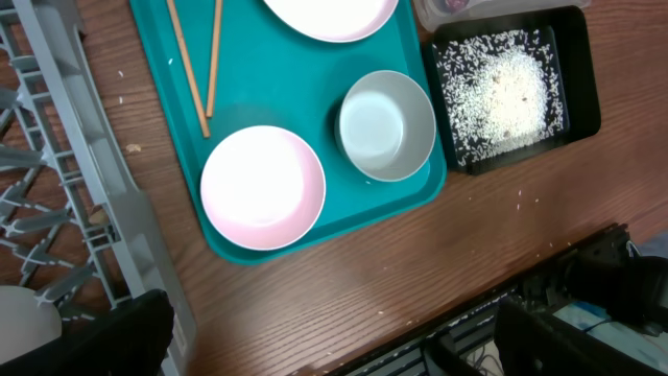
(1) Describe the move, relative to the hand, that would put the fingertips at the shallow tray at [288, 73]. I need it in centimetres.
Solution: 5.2 cm left / 2.1 cm up / 32.4 cm forward
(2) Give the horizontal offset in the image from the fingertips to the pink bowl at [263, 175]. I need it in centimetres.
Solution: 7.4 cm left
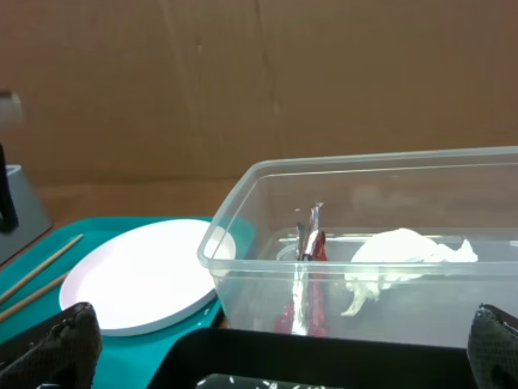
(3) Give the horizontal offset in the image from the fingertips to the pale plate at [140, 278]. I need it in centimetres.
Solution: 15.5 cm left
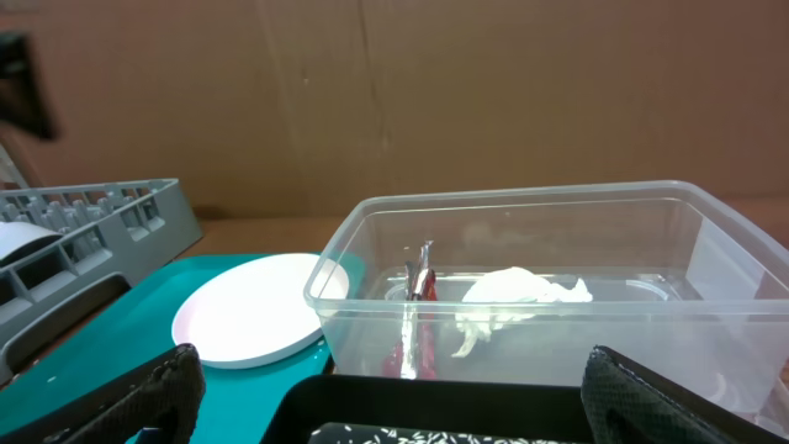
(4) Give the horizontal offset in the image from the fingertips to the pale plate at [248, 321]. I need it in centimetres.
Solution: 15.2 cm left
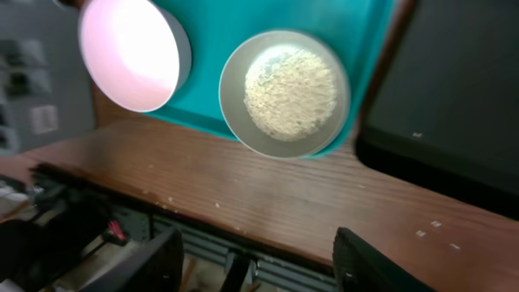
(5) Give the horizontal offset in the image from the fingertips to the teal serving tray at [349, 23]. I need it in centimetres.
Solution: 8.3 cm right
